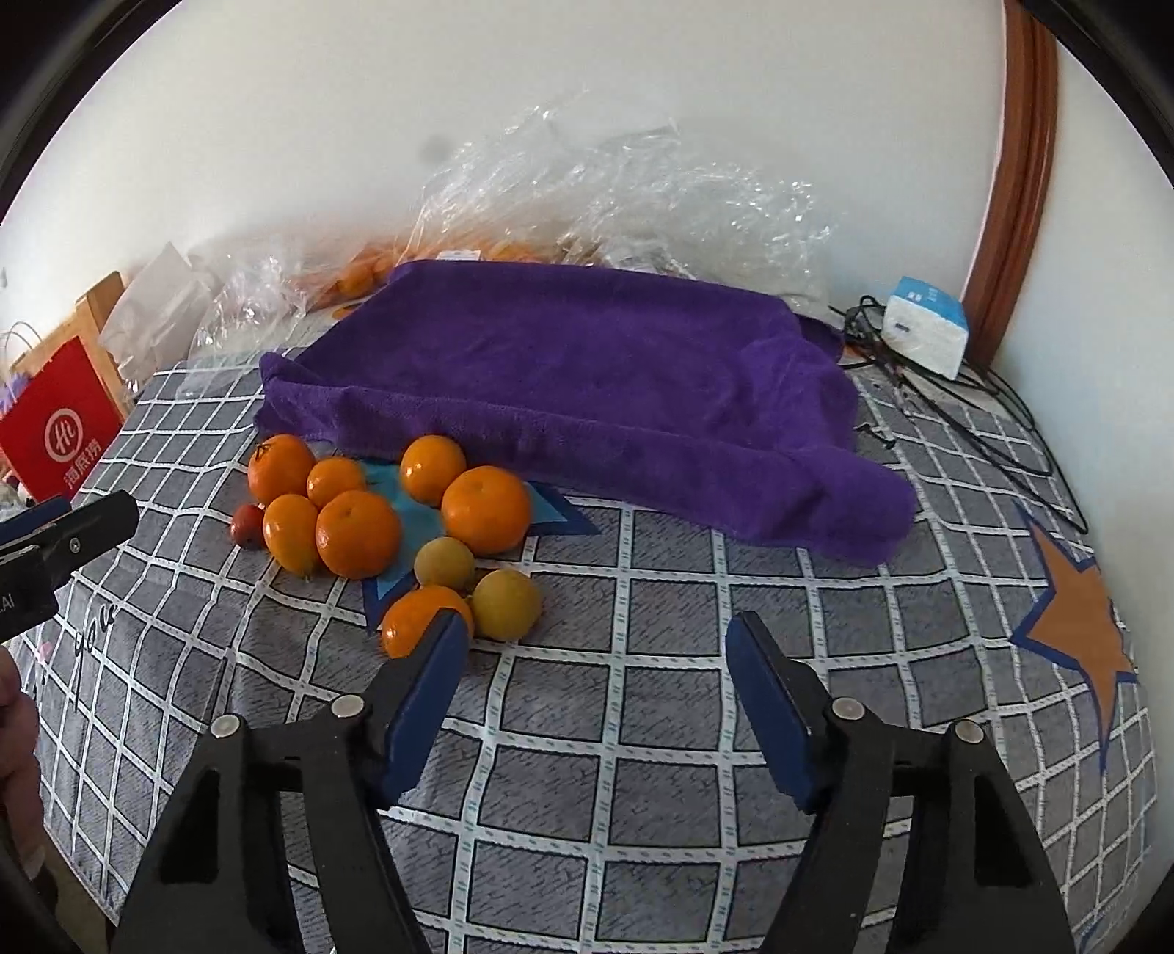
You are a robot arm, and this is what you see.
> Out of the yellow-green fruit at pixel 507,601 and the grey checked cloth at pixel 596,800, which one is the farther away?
The yellow-green fruit.
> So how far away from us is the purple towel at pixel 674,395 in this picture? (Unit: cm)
About 27 cm.
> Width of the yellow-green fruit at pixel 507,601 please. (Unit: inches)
About 1 in.
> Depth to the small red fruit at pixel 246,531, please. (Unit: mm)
About 185 mm.
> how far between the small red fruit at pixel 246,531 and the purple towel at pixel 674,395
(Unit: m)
About 0.26 m.
